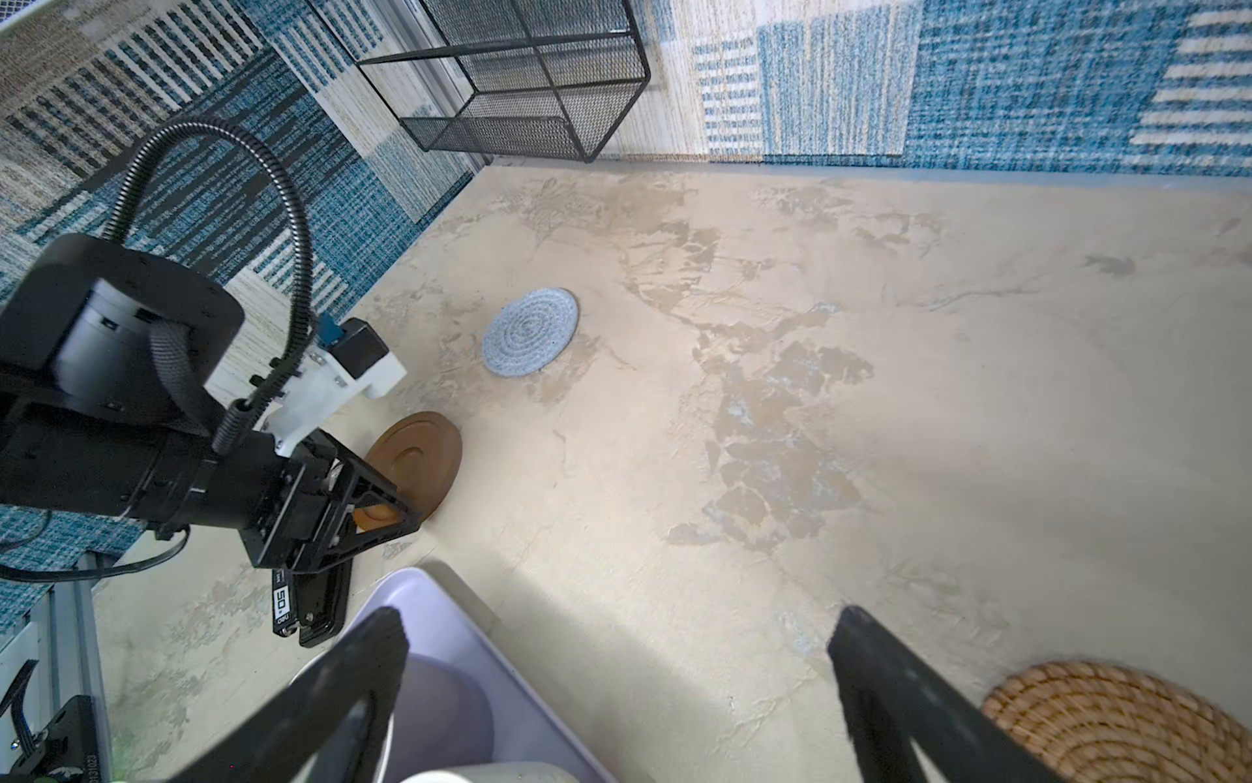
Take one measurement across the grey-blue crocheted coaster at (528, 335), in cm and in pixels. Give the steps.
Actual size: about 10.5 cm
Edges: (483, 358), (577, 308)
Size in the image = sqrt((577 - 483)^2 + (358 - 308)^2) = 106 px
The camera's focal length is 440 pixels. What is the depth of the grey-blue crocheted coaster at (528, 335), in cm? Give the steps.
Distance from the camera = focal length * actual size / size in the image = 440 * 10.5 / 106 = 43.6 cm
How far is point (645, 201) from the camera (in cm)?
49.3
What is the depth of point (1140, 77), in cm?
28.9
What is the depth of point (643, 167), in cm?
53.3
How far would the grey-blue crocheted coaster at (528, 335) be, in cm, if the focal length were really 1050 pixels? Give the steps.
Distance from the camera = focal length * actual size / size in the image = 1050 * 10.5 / 106 = 104.0 cm
